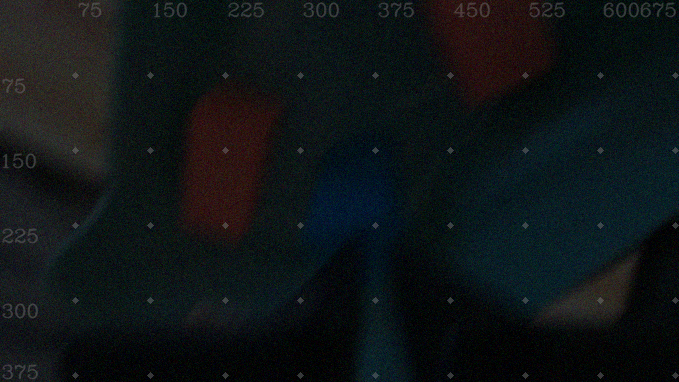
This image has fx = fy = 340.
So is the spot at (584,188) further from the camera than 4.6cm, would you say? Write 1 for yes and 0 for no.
1
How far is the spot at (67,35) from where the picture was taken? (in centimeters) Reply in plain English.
Roughly 15.1cm from the viewpoint.
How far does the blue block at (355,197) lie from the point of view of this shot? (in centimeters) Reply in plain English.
Close to 12.1cm.
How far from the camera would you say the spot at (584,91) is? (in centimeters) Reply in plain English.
Maybe 11.1cm.
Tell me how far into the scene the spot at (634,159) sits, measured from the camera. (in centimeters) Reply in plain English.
Somewhere near 9.5cm.
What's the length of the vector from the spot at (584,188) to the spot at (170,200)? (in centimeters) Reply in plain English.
That's roughly 16.0cm.
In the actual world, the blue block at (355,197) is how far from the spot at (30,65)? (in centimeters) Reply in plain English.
I get 16.7cm.
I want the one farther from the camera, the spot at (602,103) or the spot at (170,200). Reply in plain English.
I think the spot at (170,200).
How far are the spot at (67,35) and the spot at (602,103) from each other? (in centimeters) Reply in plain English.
Straight line: 21.0cm.
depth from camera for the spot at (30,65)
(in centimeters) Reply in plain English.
Depth: 16.0cm.
